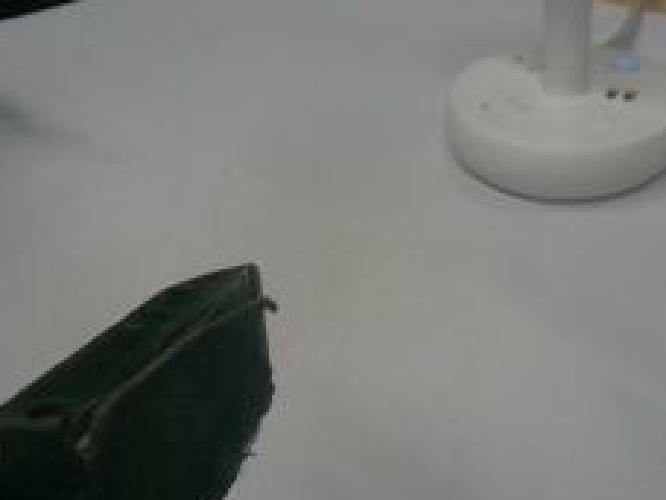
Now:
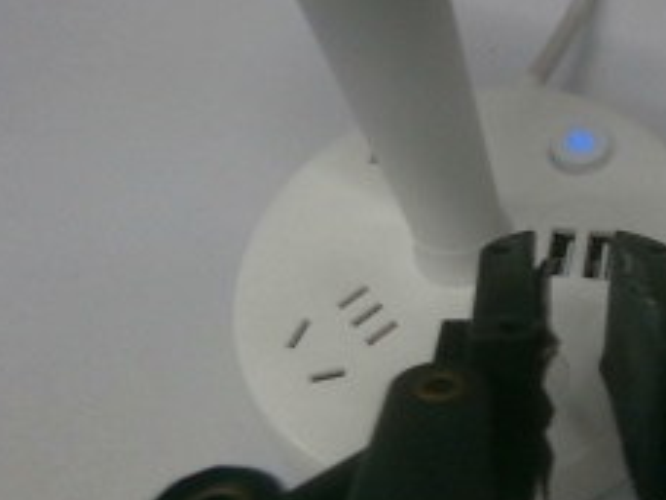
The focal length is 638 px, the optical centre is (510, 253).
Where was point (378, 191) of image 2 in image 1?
[521, 69]
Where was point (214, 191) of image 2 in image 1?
[406, 88]
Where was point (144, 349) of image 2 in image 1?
[373, 139]
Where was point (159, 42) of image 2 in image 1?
[361, 27]
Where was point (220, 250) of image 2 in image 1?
[412, 109]
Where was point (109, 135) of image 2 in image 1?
[336, 61]
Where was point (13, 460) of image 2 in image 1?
[304, 169]
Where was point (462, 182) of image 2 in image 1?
[580, 36]
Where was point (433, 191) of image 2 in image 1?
[567, 38]
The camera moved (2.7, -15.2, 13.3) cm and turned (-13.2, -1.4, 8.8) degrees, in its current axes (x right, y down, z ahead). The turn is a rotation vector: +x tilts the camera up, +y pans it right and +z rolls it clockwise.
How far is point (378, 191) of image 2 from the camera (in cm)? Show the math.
In image 1: (521, 69)
Lens distortion: small
With the camera's turn undone = (521, 69) rotated by (13.2, 1.4, -8.8) degrees = (495, -105)
Shift in y = -105 - 191 = -296 px
Pixels from centre = -105 - 253 = -358 px
Depth = (focal length * move down - pixels from centre * move ahead) / shift = (638 * (-15.2) - (-358) * 13.3) / (-296) = (-9697.6 - (-4761.4)) / (-296) = -4936.2 / (-296) = 16.7 cm
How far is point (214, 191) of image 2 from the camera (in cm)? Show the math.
In image 1: (406, 88)
Lens distortion: small
With the camera's turn undone = (406, 88) rotated by (13.2, 1.4, -8.8) degrees = (375, -61)
Shift in y = -61 - 191 = -252 px
Pixels from centre = -61 - 253 = -314 px
Depth = (focal length * move down - pixels from centre * move ahead) / shift = (638 * (-15.2) - (-314) * 13.3) / (-252) = (-9697.6 - (-4176.2)) / (-252) = -5521.4 / (-252) = 21.9 cm
